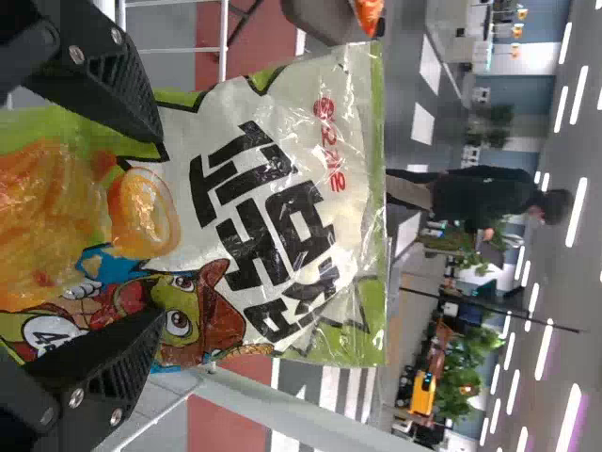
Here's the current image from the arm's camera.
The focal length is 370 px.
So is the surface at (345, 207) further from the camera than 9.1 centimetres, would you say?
yes
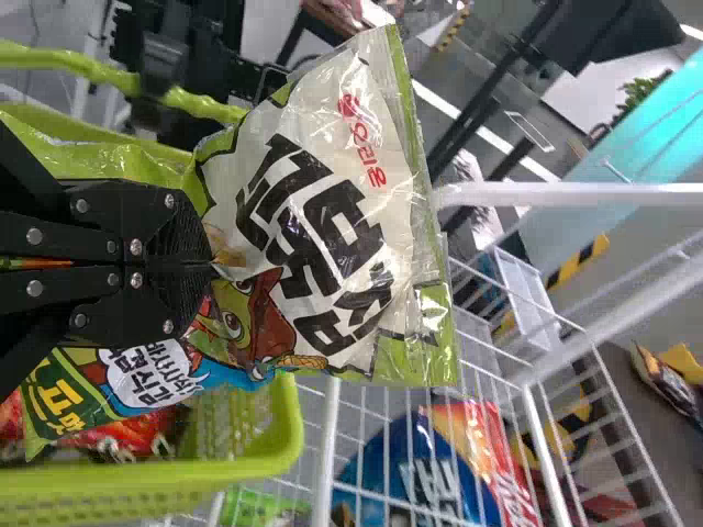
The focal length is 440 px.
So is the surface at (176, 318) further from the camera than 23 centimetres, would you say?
no
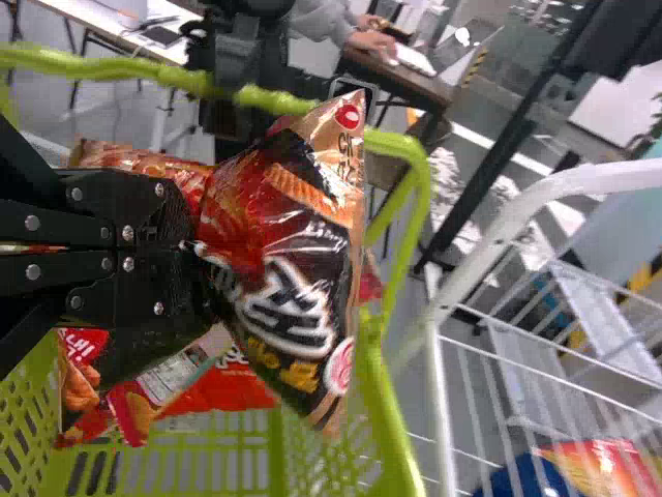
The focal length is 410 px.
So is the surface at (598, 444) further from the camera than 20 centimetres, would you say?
yes
